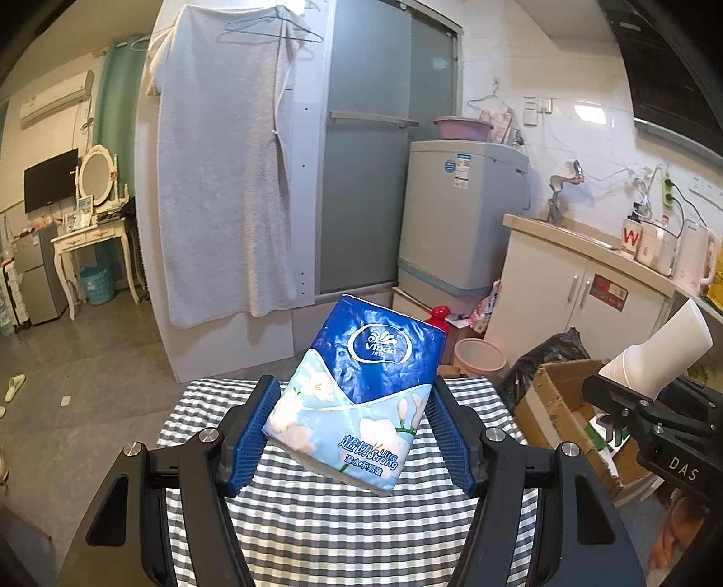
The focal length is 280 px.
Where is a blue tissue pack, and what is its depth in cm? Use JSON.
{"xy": [347, 414], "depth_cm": 9.3}
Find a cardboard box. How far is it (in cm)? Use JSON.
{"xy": [553, 414], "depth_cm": 30.9}
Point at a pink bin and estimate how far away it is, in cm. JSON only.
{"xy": [453, 127], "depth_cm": 104.0}
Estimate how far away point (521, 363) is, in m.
0.880
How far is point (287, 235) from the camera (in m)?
1.090
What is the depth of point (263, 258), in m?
1.032
